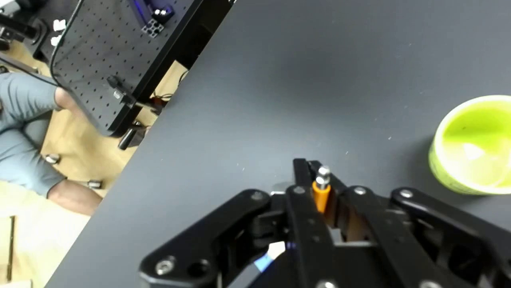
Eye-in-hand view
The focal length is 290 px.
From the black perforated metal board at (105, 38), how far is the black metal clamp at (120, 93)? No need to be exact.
0.17 meters
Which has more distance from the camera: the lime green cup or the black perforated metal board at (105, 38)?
the black perforated metal board
